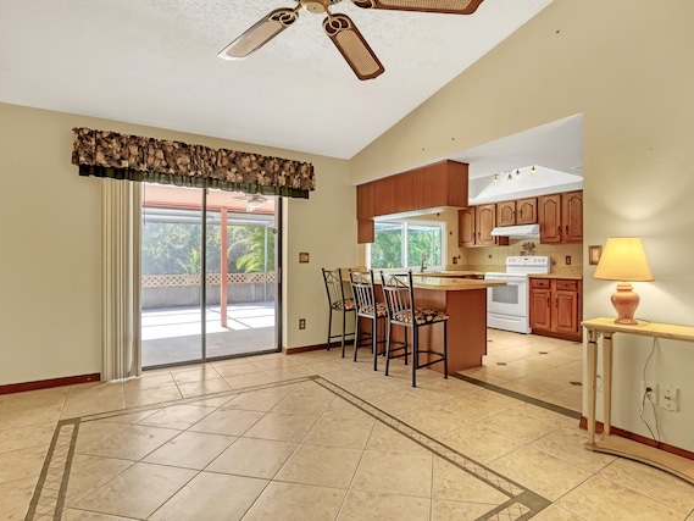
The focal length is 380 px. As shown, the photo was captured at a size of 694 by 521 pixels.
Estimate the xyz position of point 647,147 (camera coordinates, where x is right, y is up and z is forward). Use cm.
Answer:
(181, 68, 225)

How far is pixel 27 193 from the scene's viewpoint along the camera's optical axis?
11.1ft

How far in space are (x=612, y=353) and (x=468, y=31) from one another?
2.50 m

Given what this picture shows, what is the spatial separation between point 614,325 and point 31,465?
338 centimetres

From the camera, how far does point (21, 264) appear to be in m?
3.35

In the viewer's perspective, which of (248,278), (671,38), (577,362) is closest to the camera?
(671,38)

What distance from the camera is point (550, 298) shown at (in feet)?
17.7

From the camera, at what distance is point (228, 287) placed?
5.08 meters

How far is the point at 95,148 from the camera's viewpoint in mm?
3497

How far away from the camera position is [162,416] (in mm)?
2859

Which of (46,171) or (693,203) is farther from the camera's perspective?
(46,171)

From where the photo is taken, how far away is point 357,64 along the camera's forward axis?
2.29 m

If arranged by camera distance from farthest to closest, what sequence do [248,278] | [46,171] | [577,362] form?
[248,278]
[577,362]
[46,171]

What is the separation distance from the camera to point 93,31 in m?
2.65

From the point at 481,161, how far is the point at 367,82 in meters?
1.35

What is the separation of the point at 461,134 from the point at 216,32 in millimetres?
2108

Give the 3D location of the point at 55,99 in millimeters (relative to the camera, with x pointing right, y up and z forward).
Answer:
(-2425, 1342, 3308)

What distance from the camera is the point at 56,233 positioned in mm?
3476

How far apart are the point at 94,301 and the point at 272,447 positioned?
2.38m

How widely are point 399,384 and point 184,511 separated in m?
2.08

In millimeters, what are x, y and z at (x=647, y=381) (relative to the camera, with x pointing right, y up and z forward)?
(1816, -731, 2257)

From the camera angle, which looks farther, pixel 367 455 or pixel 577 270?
pixel 577 270

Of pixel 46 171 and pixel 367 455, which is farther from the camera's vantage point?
pixel 46 171
